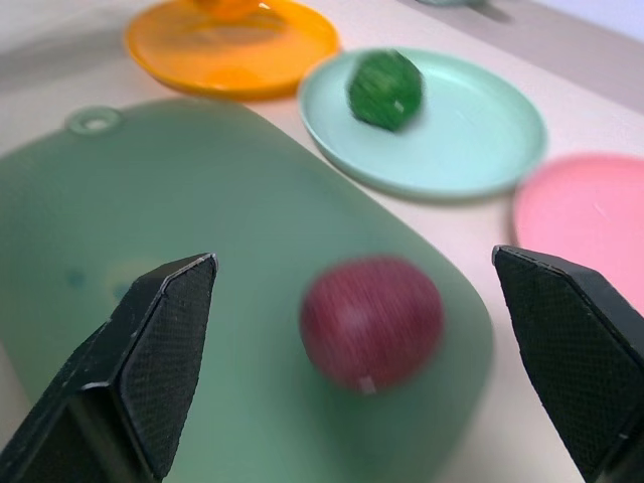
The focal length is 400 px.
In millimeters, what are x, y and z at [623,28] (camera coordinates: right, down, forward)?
(399, -277, 513)

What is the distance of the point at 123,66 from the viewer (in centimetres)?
36.3

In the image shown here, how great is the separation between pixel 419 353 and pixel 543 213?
6.60 inches

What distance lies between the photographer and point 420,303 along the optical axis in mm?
161

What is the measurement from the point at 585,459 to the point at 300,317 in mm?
117

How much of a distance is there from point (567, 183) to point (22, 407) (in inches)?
13.85

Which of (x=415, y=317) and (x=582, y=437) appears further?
(x=415, y=317)

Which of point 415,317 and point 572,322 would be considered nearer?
point 572,322

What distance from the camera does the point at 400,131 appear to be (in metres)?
0.324

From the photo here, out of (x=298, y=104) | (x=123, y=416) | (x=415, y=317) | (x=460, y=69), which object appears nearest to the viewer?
(x=123, y=416)

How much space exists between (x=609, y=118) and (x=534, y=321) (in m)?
0.398

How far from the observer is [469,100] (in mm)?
357

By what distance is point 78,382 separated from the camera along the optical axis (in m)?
0.055

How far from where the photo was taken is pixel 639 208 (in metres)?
0.282

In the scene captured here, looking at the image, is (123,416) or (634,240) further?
(634,240)

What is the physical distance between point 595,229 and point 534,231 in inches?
1.86

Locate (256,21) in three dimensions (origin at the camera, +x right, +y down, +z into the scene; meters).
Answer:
(-0.067, -0.241, 0.433)

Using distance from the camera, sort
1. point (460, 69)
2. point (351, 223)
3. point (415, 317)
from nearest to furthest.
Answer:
point (415, 317), point (351, 223), point (460, 69)

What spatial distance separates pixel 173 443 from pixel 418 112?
0.301 metres

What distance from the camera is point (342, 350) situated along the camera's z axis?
0.509ft

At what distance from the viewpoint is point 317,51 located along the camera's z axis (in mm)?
391

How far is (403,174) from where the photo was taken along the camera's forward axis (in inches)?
11.44

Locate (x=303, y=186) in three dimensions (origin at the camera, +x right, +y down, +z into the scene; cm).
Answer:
(-0.9, -3.8, 27.5)
